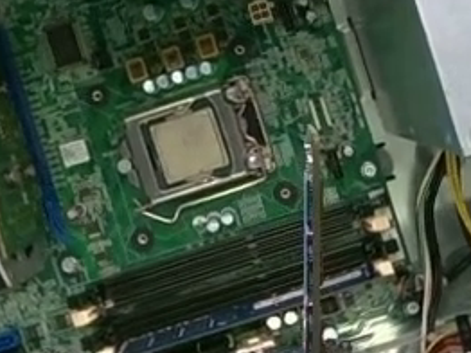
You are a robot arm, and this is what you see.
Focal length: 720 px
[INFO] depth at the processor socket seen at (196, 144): 14in.
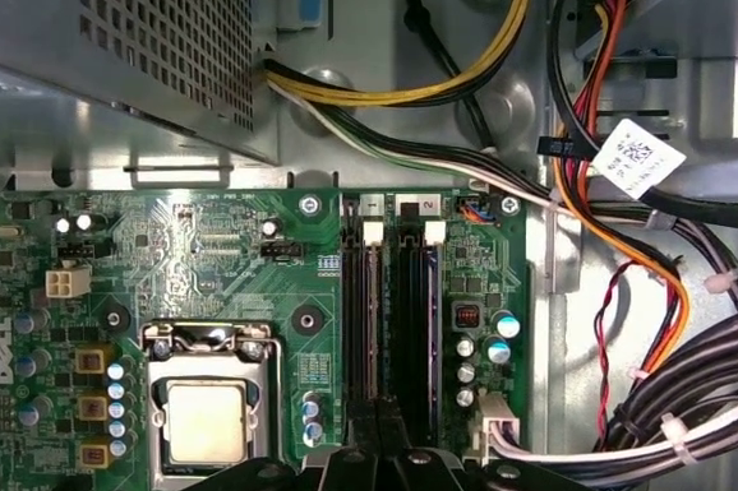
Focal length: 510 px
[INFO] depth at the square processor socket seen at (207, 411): 7in.
